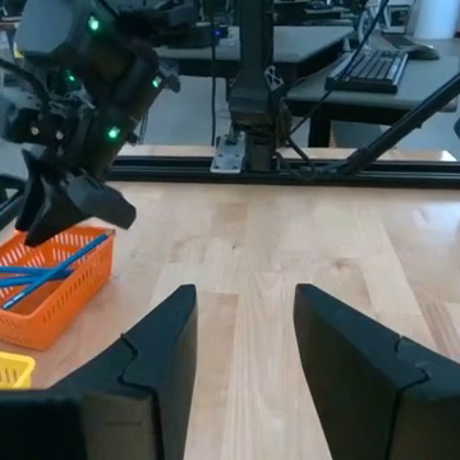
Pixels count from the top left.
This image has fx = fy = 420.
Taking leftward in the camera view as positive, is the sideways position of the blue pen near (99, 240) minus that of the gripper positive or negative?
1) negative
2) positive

2

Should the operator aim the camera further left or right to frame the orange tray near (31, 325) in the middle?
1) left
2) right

1

